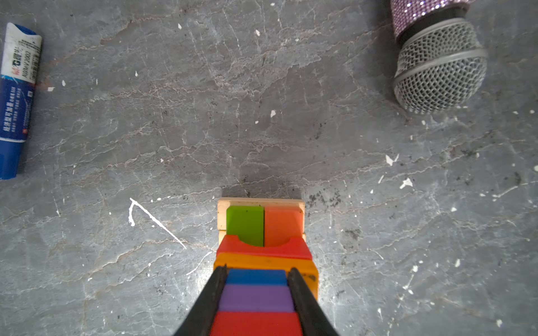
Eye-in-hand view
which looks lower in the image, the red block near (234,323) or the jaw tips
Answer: The red block near (234,323)
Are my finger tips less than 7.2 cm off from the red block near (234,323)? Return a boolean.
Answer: True
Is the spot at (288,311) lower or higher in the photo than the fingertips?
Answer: Lower
